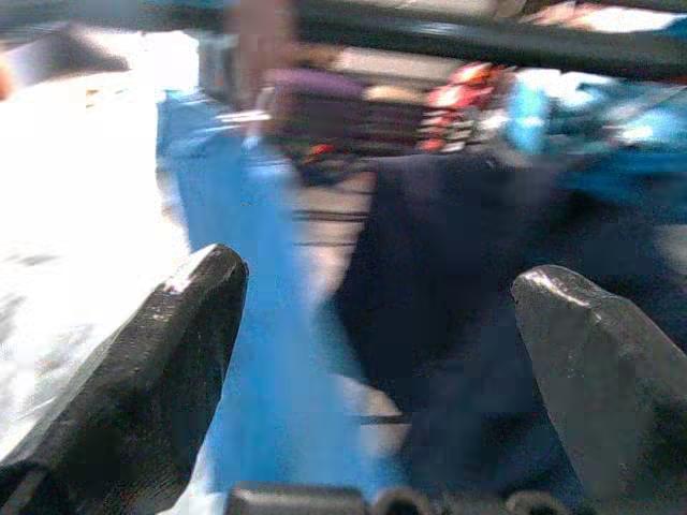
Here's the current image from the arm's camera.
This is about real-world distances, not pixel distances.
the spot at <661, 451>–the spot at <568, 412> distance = 2.2 cm
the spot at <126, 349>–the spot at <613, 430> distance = 7.7 cm
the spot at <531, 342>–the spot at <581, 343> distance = 1.9 cm
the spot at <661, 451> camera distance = 6.3 cm
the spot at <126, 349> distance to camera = 6.2 cm
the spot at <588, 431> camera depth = 7.8 cm
